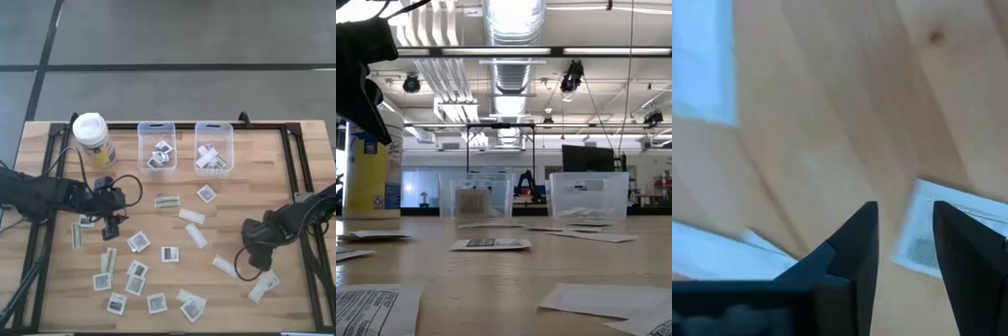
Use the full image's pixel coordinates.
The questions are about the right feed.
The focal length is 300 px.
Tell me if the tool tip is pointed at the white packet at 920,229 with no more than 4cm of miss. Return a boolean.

true

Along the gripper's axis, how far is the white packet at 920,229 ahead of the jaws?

~3.3cm

